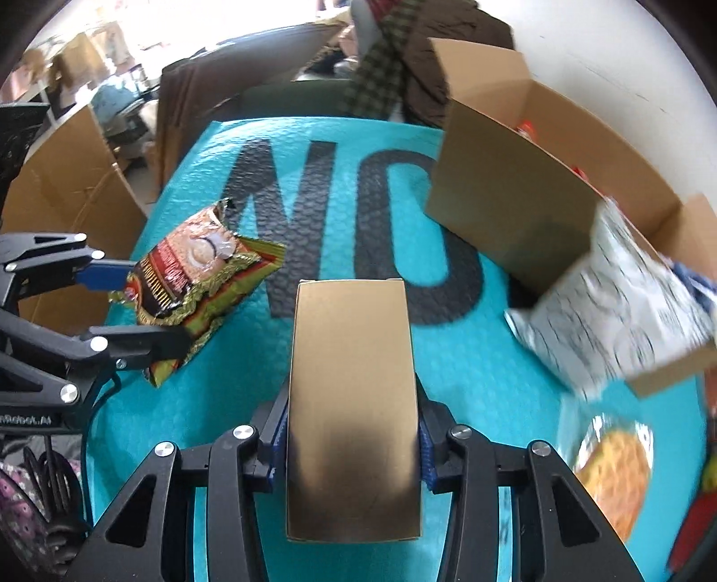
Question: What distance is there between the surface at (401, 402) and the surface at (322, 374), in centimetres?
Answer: Around 2.7 cm

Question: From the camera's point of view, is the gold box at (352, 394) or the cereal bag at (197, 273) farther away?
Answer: The cereal bag

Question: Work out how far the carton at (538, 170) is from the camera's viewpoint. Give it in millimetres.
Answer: Around 93 mm

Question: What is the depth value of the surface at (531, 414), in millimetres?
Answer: Around 115 mm

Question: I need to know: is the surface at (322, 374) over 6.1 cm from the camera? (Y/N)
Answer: Y

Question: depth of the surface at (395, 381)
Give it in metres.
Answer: Around 0.086 m

